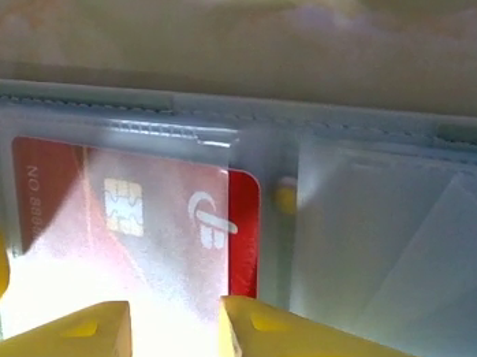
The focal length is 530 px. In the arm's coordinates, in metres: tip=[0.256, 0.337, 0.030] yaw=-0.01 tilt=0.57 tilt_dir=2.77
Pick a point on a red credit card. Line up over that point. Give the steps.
Red credit card: pixel (135, 204)
Spot straight below the gripper: (209, 287)
Error right in the picture ≈ -0.016 m
Error up in the picture ≈ 0.014 m
Picture right, in the arm's axes = (cos(yaw), sin(yaw)) = (cos(-0.01), sin(-0.01)) = (1.000, -0.010)
Picture up, in the arm's axes = (-sin(yaw), cos(yaw)) = (0.010, 1.000)
Move = error right * picture right + error up * picture up = -0.016 * (1.000, -0.010) + 0.014 * (0.010, 1.000) = (-0.016, 0.014) m
New position = tip + move = (0.256, 0.337) + (-0.016, 0.014) = (0.240, 0.351) m
Length of the move = sqrt((-0.016)^2 + 0.014^2) = 0.021 m
Lined up to begin with (within 0.02 m)? 0.021 >= 0.02, so no
